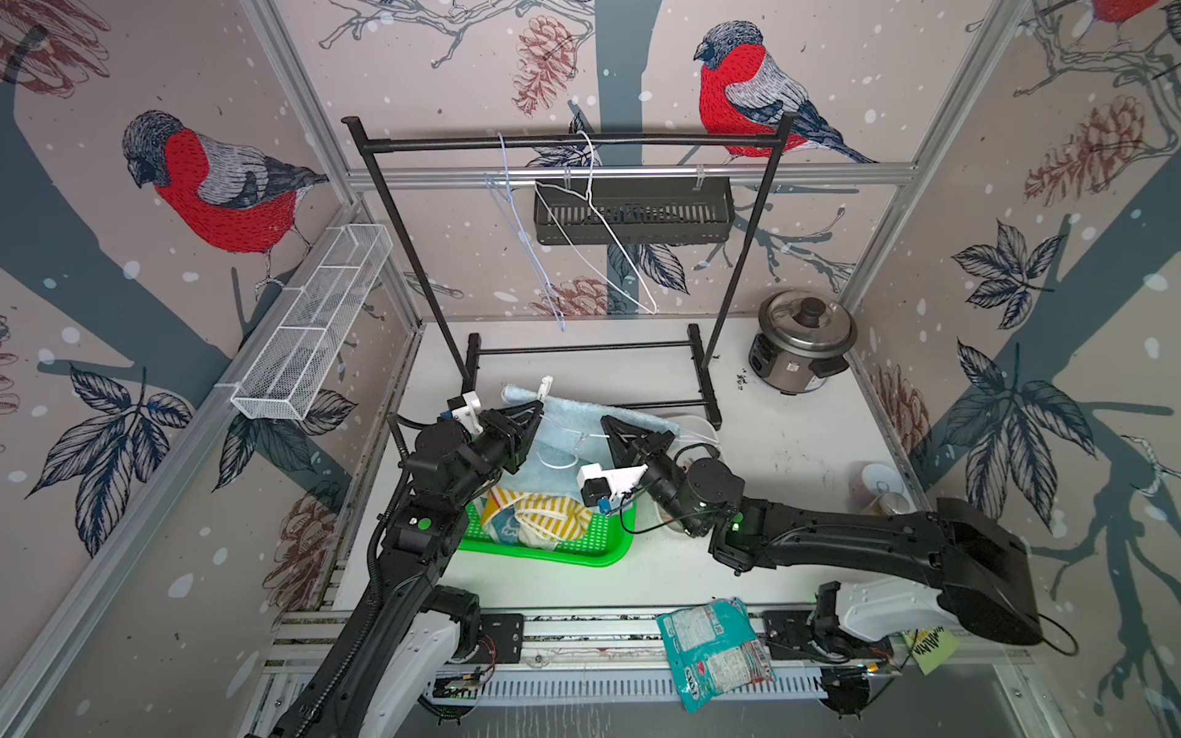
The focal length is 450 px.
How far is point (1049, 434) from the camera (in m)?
0.66
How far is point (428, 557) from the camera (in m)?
0.52
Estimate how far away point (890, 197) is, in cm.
99.6
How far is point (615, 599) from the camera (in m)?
0.78
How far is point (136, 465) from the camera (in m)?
0.55
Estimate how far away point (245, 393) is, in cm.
65.8
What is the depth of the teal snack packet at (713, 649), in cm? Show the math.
Physical size ≈ 14.8 cm
Opposite edges: (670, 665), (756, 633)
Size in the image = sqrt((756 - 670)^2 + (665 - 633)^2) = 92 px
Distance = focal length * physical size / size in the image = 450 * 14.8 / 92 = 72.4 cm
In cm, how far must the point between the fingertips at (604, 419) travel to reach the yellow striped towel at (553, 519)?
26.0
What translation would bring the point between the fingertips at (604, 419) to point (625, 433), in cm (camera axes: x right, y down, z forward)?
3.2, 2.1, -0.6
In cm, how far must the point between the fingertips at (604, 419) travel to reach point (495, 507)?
29.5
